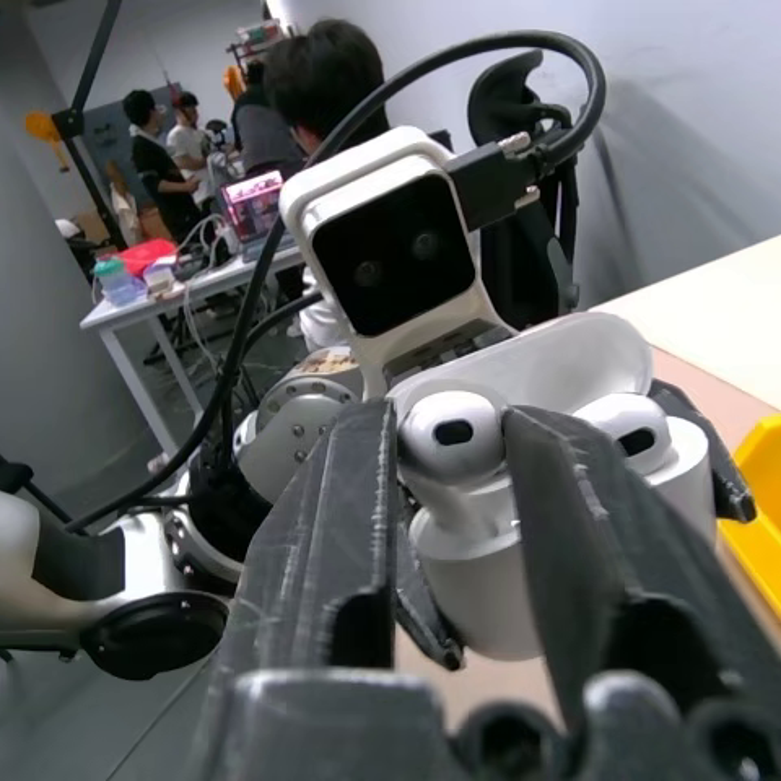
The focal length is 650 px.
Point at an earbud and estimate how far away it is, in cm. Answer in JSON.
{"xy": [451, 435], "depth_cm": 10.3}
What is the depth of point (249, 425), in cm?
28.3
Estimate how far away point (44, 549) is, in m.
0.270
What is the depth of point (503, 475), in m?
0.110
